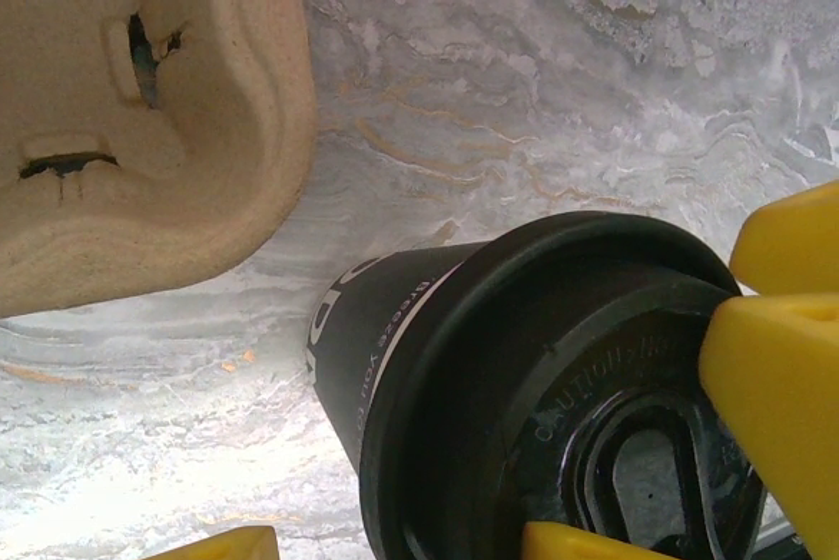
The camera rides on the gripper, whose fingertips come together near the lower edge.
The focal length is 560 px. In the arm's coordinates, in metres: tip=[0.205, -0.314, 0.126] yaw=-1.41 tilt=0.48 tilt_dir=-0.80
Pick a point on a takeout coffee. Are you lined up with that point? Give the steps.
Takeout coffee: at (496, 403)
Going straight down, the gripper lands at: (390, 548)
Error right in the picture ≈ 0.013 m
Error up in the picture ≈ 0.027 m
Picture right, in the arm's axes = (cos(yaw), sin(yaw)) = (cos(-1.41), sin(-1.41)) = (0.160, -0.987)
Picture up, in the arm's axes = (-sin(yaw), cos(yaw)) = (0.987, 0.160)
Move = error right × picture right + error up × picture up = 0.013 × (0.160, -0.987) + 0.027 × (0.987, 0.160) = (0.029, -0.009) m
Goal = tip + move = (0.205, -0.314) + (0.029, -0.009) = (0.234, -0.323) m
Length of the move = √(0.029² + (-0.009)²) = 0.030 m
Lined up (within 0.02 m)? 0.030 ≥ 0.02, so no
